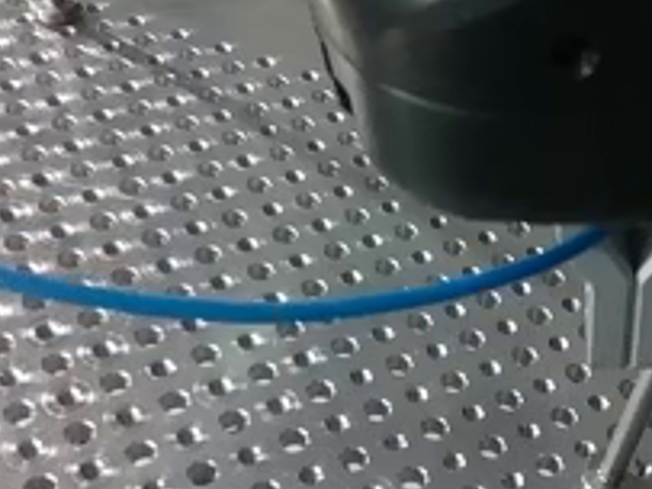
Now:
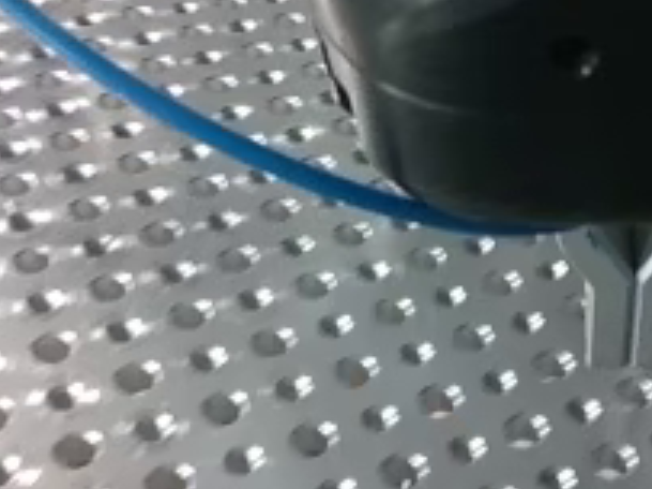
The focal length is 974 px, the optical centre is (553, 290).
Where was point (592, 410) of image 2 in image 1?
out of view
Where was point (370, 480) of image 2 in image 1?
out of view
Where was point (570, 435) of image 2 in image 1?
out of view
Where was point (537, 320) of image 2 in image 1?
out of view
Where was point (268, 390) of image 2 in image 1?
out of view
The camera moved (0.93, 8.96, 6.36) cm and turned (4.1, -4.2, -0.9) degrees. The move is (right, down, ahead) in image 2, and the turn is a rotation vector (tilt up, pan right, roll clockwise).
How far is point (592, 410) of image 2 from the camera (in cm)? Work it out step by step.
Match in image 1: out of view, so can't triangulate
Depth ≈ 21.8 cm
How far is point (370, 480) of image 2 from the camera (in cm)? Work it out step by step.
Match in image 1: out of view, so can't triangulate
Depth ≈ 19.7 cm
